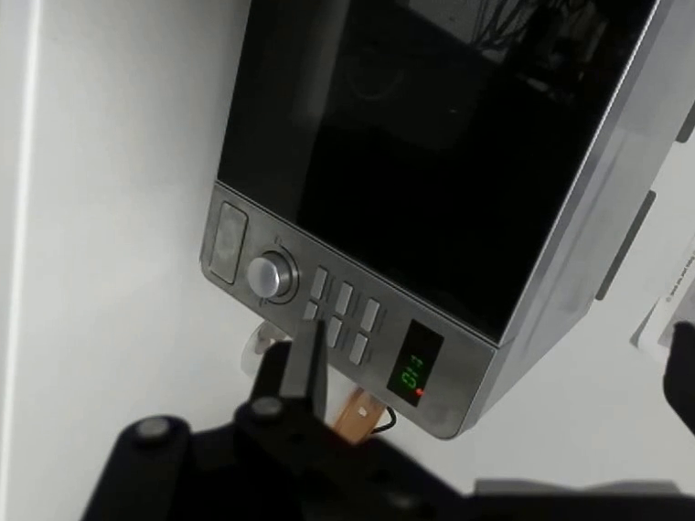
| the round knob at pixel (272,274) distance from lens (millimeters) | 431 |
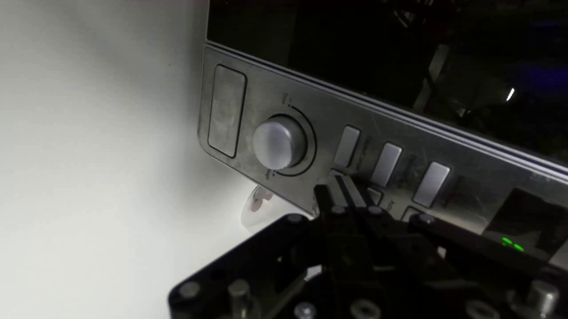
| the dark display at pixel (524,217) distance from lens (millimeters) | 125 |
